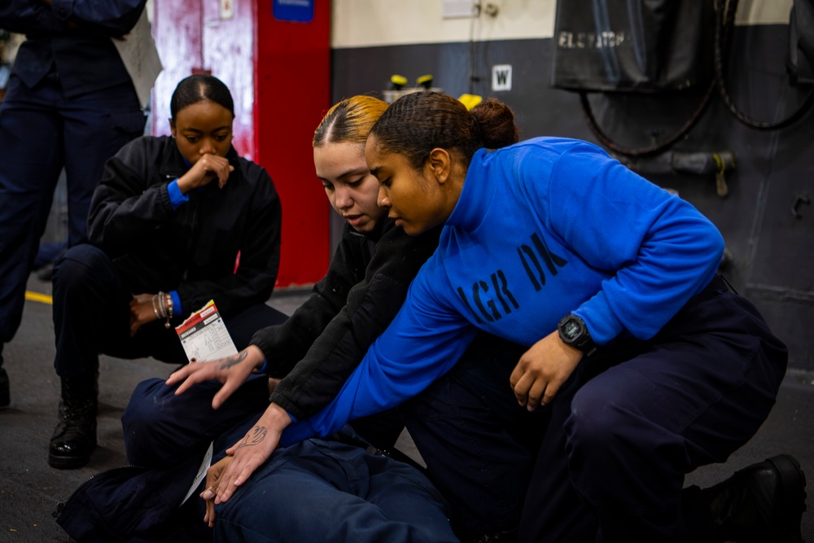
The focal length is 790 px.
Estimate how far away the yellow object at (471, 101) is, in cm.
353.3
